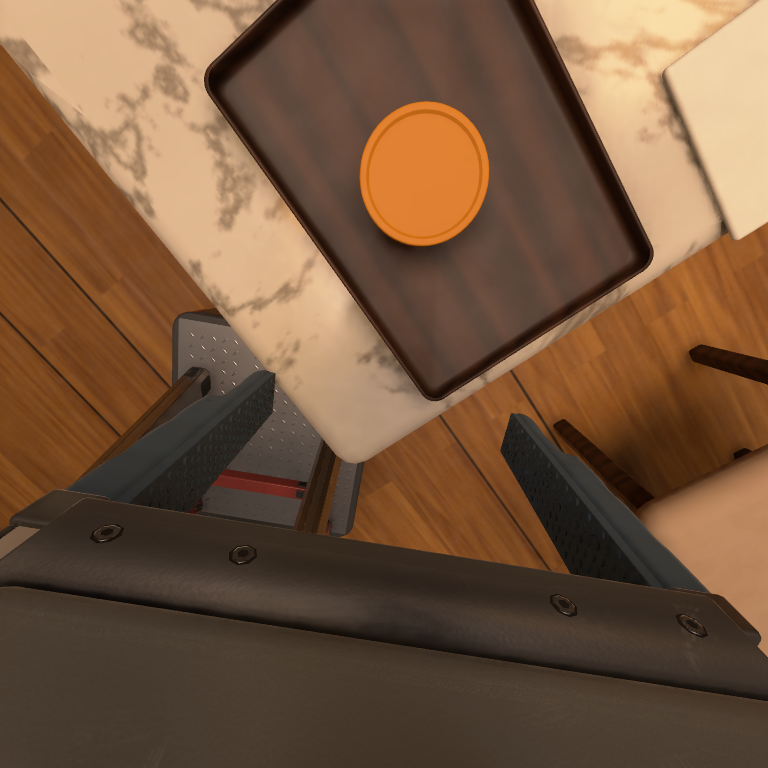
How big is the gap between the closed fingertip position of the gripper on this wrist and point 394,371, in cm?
18.2

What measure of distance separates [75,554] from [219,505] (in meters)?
1.17

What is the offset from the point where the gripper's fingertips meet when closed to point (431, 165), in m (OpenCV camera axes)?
(0.031, -0.174, 0.065)

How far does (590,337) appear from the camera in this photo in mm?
1118

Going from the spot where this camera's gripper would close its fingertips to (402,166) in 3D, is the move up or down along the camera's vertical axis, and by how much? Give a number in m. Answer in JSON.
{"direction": "up", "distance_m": 0.174}

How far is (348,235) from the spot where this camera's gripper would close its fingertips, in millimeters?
210

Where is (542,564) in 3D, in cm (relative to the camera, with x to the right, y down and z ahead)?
(57.3, 65.3, 136.0)

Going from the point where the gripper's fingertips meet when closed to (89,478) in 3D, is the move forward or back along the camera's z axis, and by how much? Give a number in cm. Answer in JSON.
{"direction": "back", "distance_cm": 11.2}

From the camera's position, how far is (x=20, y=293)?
1121 mm

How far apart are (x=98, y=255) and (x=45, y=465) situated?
0.76 meters

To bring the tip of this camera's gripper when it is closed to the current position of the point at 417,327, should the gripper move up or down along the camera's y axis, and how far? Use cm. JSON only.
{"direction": "up", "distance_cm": 7.1}

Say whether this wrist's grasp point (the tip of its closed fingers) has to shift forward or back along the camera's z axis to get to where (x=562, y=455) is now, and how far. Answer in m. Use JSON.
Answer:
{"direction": "back", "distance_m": 0.048}

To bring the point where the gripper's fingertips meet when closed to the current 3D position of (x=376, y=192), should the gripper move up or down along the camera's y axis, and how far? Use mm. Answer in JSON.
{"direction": "up", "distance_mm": 158}

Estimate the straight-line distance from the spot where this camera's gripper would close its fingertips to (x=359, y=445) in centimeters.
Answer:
21.4

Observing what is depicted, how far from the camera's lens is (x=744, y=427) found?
118.9 centimetres

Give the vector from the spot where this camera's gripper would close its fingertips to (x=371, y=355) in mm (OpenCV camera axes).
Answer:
(-16, -45, 175)

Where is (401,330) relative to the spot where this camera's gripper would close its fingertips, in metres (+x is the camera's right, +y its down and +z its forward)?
(0.014, -0.069, 0.163)

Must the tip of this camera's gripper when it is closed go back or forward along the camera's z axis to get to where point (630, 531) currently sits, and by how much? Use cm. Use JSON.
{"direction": "back", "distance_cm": 9.4}

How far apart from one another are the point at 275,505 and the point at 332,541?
3.642 ft

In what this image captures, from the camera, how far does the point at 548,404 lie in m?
1.18
